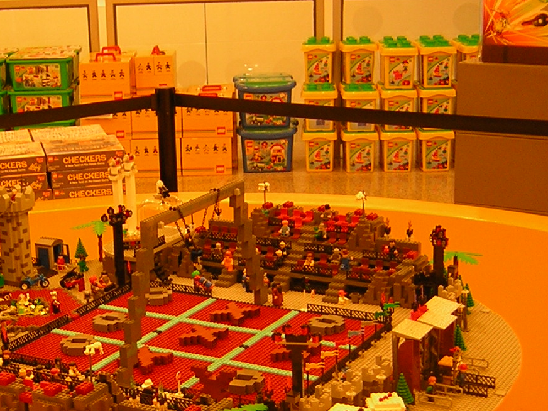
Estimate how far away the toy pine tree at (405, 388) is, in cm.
189.7
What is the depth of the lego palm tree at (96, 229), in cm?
276.0
